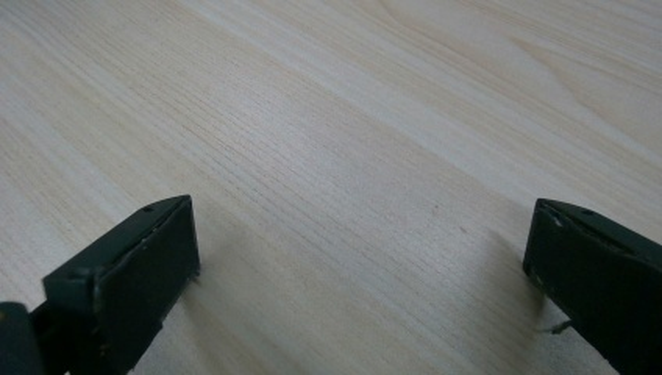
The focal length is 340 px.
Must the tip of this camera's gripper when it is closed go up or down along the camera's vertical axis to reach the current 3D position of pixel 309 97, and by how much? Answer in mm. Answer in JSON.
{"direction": "up", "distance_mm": 47}

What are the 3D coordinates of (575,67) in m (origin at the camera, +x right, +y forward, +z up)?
(0.117, 0.161, 0.057)

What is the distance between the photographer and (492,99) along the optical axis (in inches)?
6.02

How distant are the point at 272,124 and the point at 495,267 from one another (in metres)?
0.10

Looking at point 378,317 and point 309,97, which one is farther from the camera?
point 309,97

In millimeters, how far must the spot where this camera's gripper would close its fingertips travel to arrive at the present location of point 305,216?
25

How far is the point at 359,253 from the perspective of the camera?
0.403 feet

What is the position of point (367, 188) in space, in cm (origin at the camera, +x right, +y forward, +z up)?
(1.5, 13.4, 0.0)

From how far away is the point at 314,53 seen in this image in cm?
16.5

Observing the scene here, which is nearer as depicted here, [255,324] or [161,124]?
[255,324]

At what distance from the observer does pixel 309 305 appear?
11.5 cm

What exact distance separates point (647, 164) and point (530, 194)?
0.05m

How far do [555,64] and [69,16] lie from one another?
24.8 cm

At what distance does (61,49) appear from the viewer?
16.8 cm

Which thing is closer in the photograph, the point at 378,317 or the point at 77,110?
the point at 378,317

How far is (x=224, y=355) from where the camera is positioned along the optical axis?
0.11 m

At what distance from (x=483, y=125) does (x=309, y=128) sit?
0.07m

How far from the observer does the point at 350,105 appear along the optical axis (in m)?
0.15

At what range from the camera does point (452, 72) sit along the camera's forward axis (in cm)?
16.0

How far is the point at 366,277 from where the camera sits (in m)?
0.12

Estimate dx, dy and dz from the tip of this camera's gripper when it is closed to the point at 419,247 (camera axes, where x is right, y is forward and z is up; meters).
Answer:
(0.024, 0.011, -0.015)

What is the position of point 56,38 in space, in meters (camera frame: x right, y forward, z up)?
(-0.139, 0.171, 0.076)

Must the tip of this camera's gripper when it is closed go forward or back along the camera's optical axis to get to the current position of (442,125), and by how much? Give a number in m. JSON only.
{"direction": "forward", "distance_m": 0.034}

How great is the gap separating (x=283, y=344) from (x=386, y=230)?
0.174 feet

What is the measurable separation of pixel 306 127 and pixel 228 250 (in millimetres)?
60
